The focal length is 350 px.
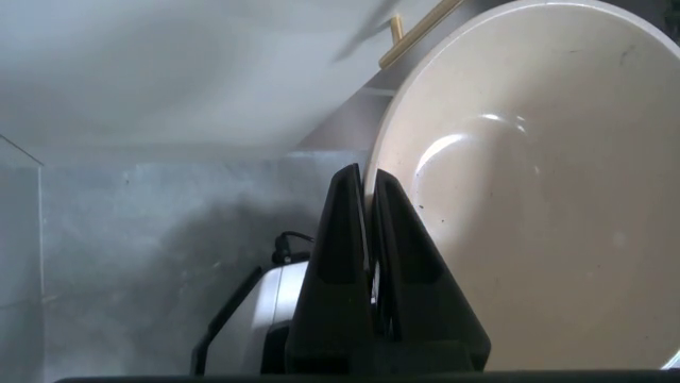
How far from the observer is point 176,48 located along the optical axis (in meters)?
0.212

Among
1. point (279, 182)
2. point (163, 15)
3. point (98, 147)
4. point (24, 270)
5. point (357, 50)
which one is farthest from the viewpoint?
point (279, 182)

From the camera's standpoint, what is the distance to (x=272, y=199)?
0.755 meters

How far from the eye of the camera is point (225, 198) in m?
0.712

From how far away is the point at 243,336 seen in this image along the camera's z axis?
20.32 inches

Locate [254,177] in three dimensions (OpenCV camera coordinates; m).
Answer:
(-0.179, -0.040, 0.735)

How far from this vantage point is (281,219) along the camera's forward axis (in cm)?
76.8

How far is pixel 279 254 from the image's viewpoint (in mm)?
585

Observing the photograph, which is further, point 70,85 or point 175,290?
point 175,290

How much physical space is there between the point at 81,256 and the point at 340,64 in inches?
23.29

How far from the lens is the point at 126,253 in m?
0.634

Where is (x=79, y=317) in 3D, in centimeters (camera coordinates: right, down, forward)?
(-45.6, 21.3, 60.2)

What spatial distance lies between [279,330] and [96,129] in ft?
1.220

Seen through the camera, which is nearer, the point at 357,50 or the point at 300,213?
the point at 357,50

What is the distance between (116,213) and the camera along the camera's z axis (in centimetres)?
62.2

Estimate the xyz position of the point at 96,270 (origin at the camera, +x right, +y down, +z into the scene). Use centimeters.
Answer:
(-43.2, 13.3, 61.1)

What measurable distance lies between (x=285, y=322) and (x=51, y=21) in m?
0.473

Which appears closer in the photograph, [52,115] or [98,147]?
[52,115]

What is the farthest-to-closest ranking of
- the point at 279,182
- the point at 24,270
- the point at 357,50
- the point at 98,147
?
the point at 279,182 > the point at 24,270 > the point at 98,147 > the point at 357,50

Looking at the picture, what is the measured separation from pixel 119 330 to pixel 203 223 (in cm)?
24.0

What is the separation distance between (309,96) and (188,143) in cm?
18.6

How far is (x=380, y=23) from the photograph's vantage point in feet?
0.764

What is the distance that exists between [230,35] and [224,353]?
17.99 inches
